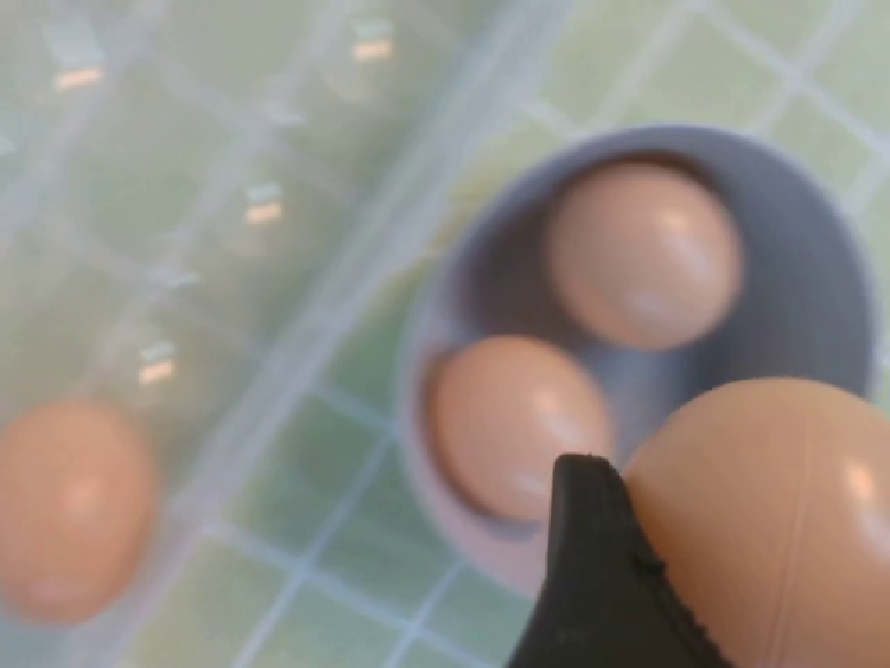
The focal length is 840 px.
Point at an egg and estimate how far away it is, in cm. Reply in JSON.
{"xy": [644, 247], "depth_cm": 20.3}
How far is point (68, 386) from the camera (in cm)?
22.9
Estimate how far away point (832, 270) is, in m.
0.226
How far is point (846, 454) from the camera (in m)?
0.107
